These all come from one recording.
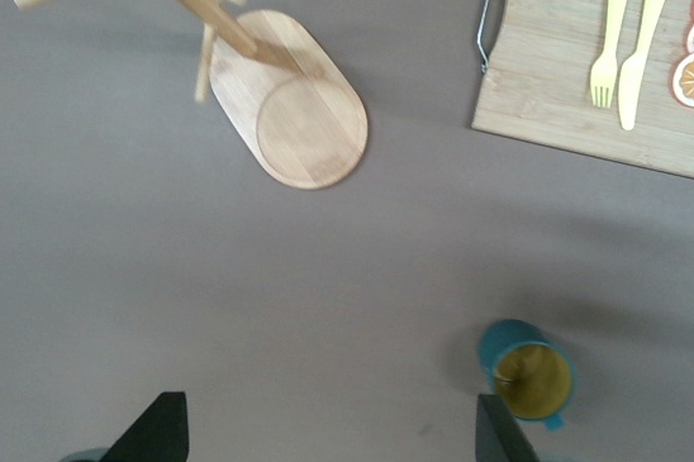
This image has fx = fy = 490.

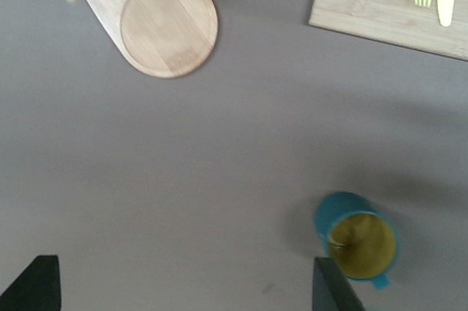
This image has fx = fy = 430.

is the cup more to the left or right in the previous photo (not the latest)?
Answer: right
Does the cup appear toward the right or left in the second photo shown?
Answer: right
